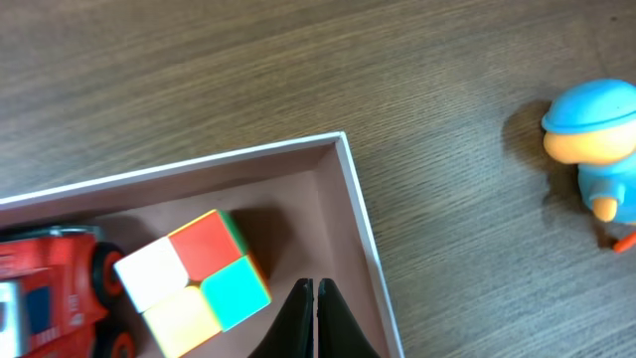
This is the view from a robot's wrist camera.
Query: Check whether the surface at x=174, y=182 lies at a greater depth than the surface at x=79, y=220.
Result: Nope.
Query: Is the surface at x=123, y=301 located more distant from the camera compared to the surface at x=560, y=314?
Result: Nope.
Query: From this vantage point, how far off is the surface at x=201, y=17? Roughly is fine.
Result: 0.21 m.
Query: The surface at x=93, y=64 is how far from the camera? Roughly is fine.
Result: Roughly 0.20 m from the viewpoint.
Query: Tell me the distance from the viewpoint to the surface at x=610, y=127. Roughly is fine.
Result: Looks like 0.19 m.
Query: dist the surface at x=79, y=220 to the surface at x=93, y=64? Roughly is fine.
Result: It's about 0.10 m.
